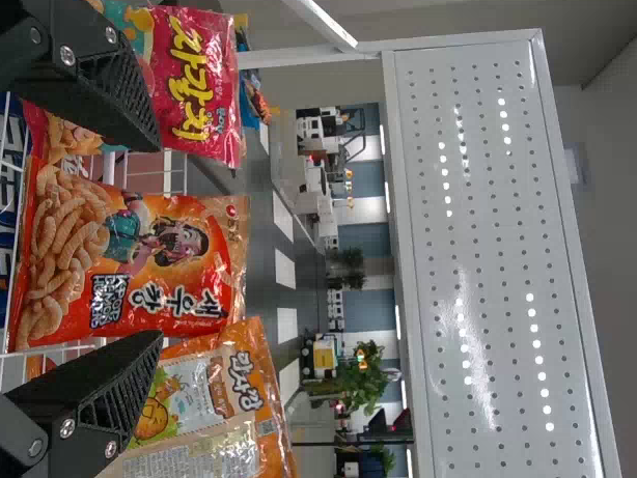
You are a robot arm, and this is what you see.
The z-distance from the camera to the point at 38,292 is 13.7 in.
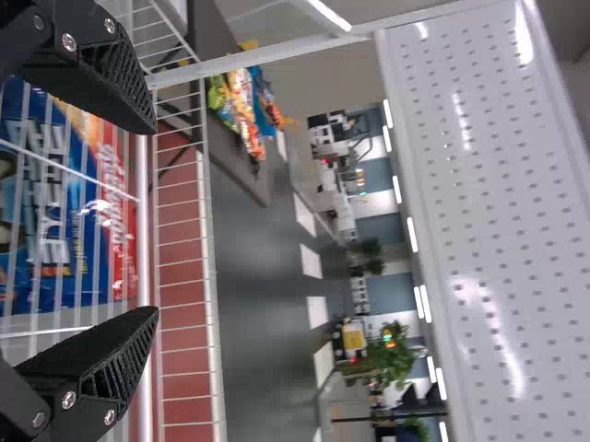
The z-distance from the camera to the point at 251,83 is 63.8 in.
